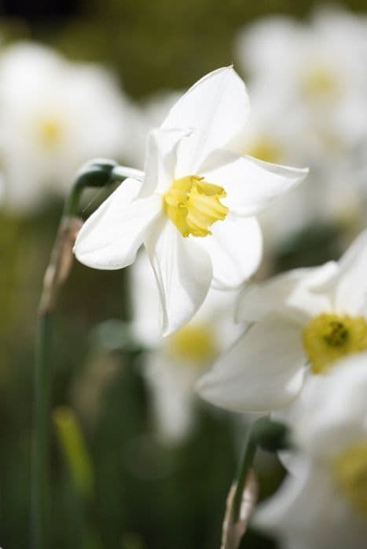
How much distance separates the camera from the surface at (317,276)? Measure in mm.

Around 387 millimeters.

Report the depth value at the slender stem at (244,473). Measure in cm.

I'd estimate 36.2 centimeters.

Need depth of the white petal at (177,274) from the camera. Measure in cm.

It's about 36.3 centimeters away.

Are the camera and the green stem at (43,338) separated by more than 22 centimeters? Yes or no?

Yes

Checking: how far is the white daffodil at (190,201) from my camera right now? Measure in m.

About 0.374 meters.

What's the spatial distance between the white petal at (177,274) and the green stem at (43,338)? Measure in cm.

My estimate is 4.9 centimeters.

